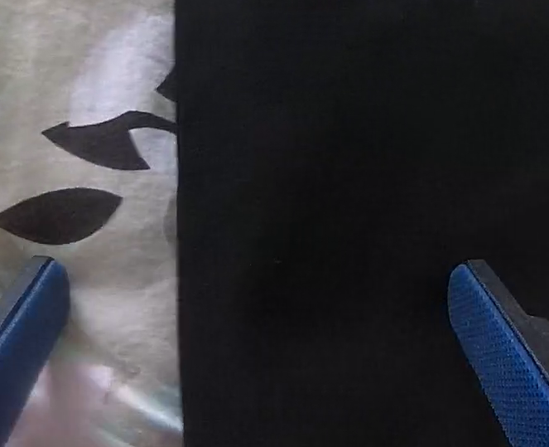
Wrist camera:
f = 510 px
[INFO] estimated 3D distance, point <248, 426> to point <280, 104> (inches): 3
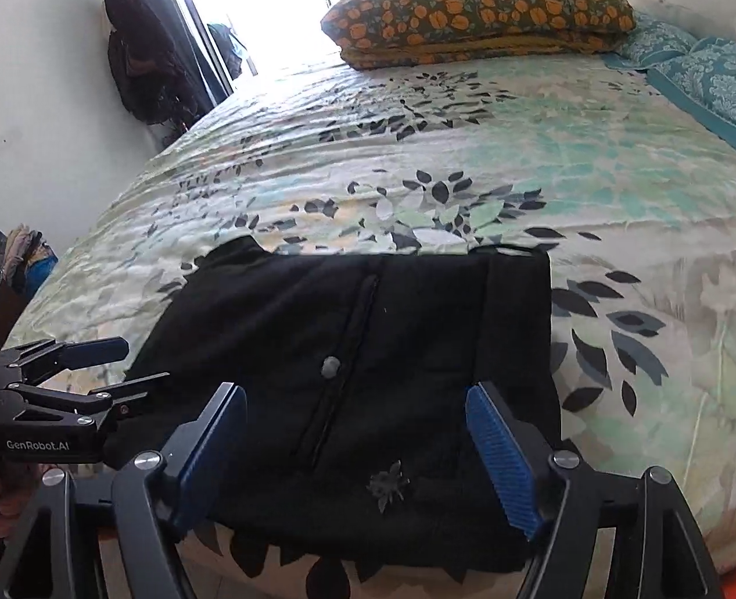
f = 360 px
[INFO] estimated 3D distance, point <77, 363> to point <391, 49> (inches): 43
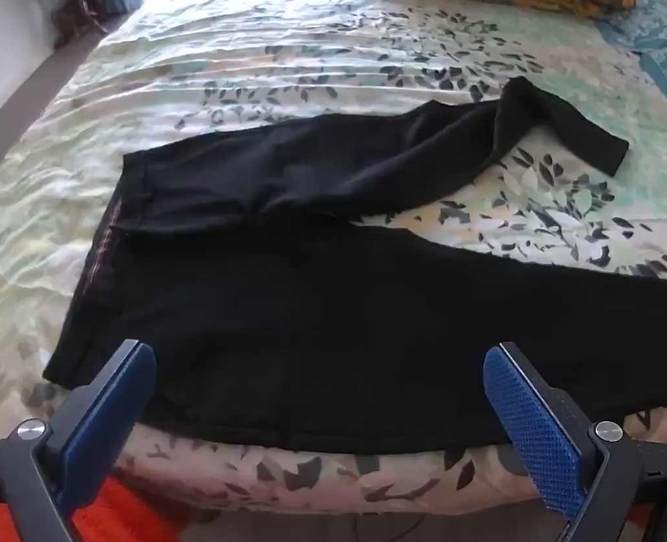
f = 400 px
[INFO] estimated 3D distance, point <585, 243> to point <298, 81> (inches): 20
